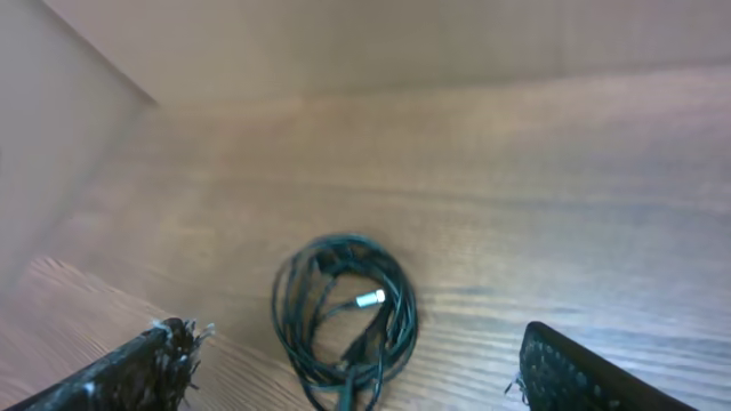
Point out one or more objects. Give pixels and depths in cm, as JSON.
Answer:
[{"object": "silvery plug", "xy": [368, 299], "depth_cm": 36.9}]

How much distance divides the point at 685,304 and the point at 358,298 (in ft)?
0.859

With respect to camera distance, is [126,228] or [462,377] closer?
[462,377]

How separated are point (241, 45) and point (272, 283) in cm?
36.3

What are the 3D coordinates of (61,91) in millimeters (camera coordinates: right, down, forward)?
(-605, -225, 736)

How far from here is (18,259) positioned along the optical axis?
2.331ft

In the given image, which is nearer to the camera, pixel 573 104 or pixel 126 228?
pixel 573 104

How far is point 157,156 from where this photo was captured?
714mm

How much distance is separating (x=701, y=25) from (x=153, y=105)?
3.092ft

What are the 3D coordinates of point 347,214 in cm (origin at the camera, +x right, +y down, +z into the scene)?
(-1.7, 1.2, 43.7)

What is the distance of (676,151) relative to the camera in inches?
12.49

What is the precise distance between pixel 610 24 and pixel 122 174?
82.5cm

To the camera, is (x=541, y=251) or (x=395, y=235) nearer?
(x=541, y=251)

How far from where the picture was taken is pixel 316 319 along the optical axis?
15.03 inches

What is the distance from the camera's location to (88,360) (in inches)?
19.64

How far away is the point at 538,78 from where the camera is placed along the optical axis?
421 millimetres

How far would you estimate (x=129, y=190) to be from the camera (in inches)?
27.29

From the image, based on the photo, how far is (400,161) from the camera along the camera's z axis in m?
0.445
